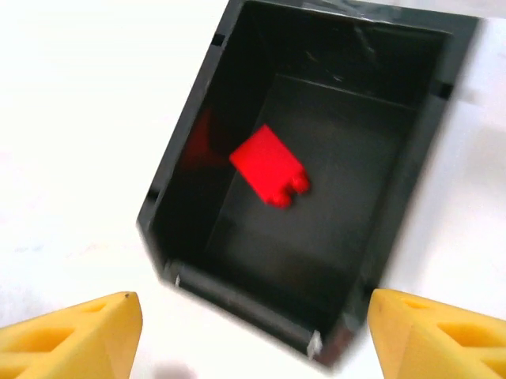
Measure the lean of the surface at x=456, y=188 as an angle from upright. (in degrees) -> 90 deg.
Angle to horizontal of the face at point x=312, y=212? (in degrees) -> 0 deg.
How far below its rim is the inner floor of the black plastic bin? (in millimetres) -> 74 mm.
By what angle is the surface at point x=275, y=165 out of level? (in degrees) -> 2 deg.
